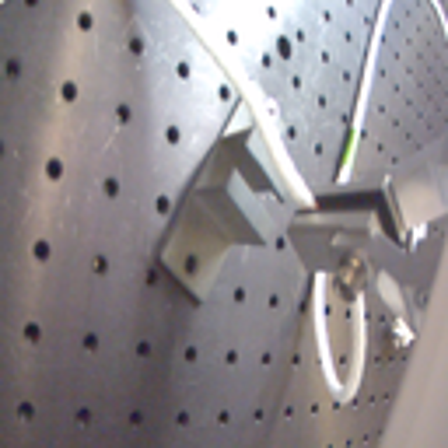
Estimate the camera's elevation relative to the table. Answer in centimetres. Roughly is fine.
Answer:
14
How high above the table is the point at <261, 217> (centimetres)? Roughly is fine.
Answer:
3
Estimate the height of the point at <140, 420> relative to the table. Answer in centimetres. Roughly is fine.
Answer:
0
